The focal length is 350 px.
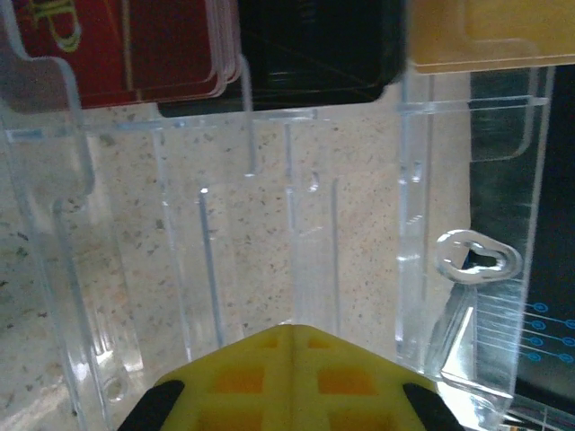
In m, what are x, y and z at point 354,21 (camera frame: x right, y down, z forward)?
(0.013, -0.038, 0.068)

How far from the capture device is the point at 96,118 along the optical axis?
99mm

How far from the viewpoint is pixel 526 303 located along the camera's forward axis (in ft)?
1.698

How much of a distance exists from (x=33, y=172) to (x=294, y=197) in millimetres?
108

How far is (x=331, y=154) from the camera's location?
0.633 feet

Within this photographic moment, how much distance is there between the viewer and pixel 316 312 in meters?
0.202

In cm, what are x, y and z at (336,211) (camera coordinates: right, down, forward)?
(2.9, -0.2, 20.5)

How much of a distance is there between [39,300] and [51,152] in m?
0.040

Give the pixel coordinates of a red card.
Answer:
(135,45)

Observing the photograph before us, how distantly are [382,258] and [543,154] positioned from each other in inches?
11.77

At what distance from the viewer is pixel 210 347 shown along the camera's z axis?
0.466 feet

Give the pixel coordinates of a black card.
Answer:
(314,40)

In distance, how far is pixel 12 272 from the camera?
88 mm

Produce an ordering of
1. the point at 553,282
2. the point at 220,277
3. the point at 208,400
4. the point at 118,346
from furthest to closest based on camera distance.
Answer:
the point at 553,282
the point at 220,277
the point at 118,346
the point at 208,400

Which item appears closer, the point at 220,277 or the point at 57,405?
the point at 57,405

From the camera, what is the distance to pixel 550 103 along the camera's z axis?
386 millimetres

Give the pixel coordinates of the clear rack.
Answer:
(296, 224)

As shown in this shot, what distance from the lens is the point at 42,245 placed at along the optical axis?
9.2cm

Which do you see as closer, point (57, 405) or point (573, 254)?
point (57, 405)

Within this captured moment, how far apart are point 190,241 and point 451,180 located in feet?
1.099
